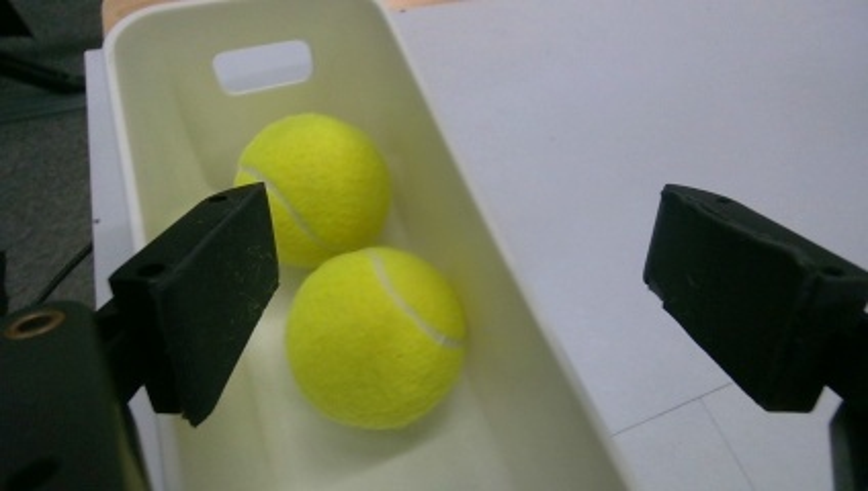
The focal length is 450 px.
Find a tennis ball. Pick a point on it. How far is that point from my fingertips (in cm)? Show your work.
Where the fingertips would meet: pixel (453, 226), depth: about 10.8 cm
Tennis ball: pixel (375, 324), depth: about 15.1 cm
Ahead = object depth - fingertip depth = 15.1 - 10.8 = 4.3 cm
Right of the fingertips: about -2.4 cm
Down from the fingertips: about 3.1 cm
Straight-line distance = sqrt(ahead^2 + right^2 + down^2) = sqrt(4.3^2 + (-2.4)^2 + 3.1^2) = 5.8 cm
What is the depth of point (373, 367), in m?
0.151
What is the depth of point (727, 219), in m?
0.077
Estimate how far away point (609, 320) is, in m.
0.222
